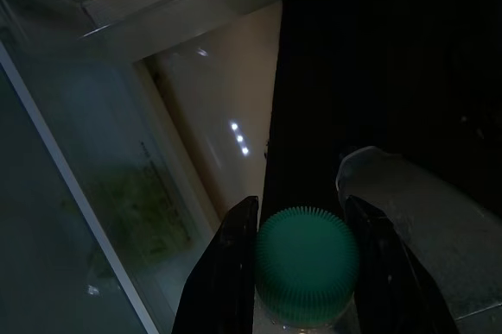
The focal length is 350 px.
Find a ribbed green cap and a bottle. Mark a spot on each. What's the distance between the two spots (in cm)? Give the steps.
Ribbed green cap: at (306, 248), depth: about 9.1 cm
Bottle: at (306, 324), depth: about 8.6 cm
Difference in the image plane: about 1.8 cm
Depth difference = 9.1 - 8.6 = 0.5 cm
Distance = sqrt(difference in the image plane^2 + depth difference^2) = sqrt(1.8^2 + 0.5^2) = 1.9 cm
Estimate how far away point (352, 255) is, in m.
0.091
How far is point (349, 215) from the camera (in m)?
0.105
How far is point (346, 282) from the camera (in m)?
0.087
